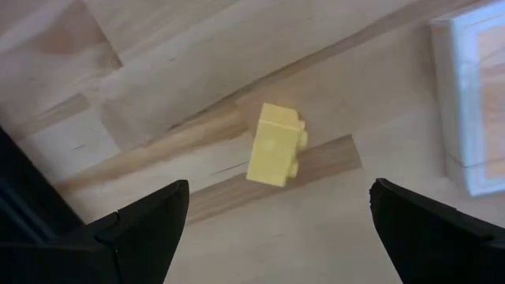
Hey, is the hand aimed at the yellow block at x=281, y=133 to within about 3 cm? yes
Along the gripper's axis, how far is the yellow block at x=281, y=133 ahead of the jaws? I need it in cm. 1.7 cm
